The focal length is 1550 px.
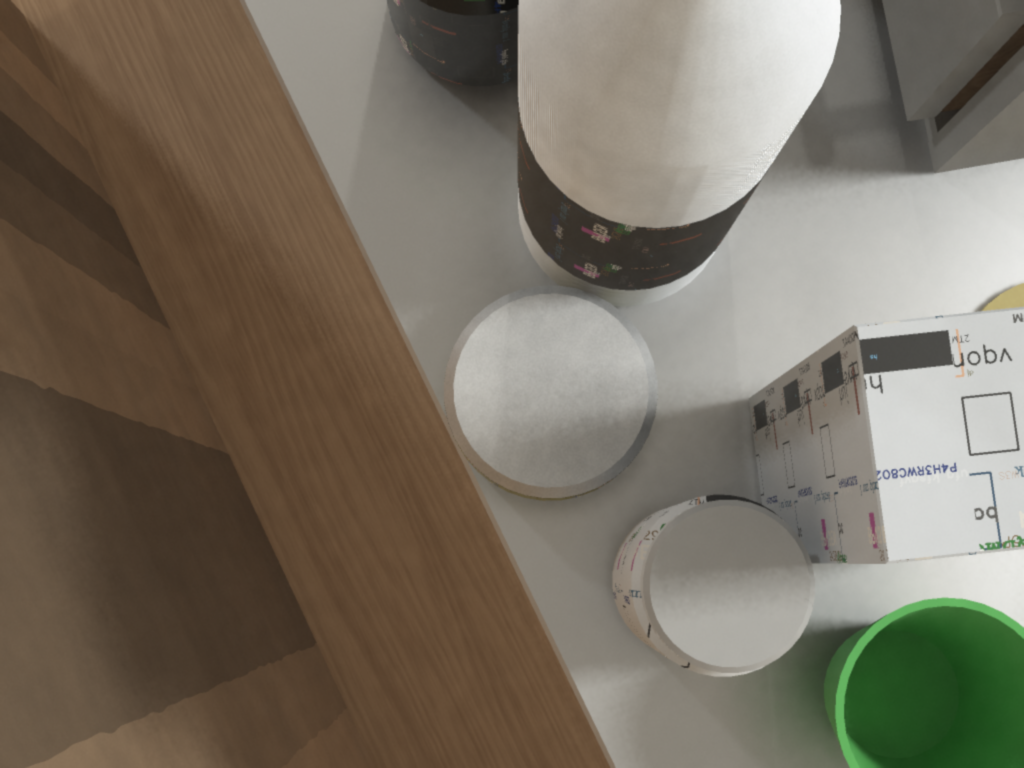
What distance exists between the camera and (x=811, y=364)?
50.7 centimetres

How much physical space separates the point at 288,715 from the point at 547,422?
0.58m

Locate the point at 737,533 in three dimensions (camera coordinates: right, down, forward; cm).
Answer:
(7.4, 4.9, 50.5)

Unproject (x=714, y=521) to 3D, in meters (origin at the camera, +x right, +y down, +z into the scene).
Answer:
(0.066, 0.045, 0.505)

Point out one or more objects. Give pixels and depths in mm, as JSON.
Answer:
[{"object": "jar", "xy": [715, 584], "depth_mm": 503}, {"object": "box", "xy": [900, 440], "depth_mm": 438}]

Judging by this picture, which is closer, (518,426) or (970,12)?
(970,12)

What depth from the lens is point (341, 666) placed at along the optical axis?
1403mm

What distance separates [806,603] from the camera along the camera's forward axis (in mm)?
502

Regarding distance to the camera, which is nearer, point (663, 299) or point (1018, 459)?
point (1018, 459)

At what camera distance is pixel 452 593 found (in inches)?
55.52

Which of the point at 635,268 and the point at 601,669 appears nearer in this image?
the point at 635,268

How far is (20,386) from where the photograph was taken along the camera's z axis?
819 mm

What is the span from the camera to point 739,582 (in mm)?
503

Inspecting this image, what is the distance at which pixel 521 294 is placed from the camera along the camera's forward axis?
615 millimetres

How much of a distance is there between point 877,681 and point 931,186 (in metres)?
0.21

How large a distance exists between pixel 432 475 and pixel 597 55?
104.4 centimetres

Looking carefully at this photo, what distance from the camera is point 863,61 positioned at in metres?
0.66
